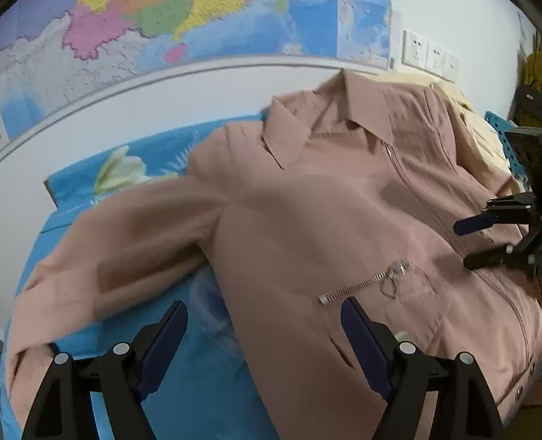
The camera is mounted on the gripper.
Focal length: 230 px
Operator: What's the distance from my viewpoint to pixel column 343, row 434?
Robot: Around 80 millimeters.
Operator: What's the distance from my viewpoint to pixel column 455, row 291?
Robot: Around 138 millimeters.
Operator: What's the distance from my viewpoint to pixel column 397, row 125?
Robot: Around 289 millimeters.
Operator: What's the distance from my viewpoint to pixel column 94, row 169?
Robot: Around 307 millimeters.
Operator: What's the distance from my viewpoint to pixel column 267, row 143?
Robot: Around 294 millimeters.
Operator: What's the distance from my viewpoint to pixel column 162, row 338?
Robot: Around 72 millimeters.
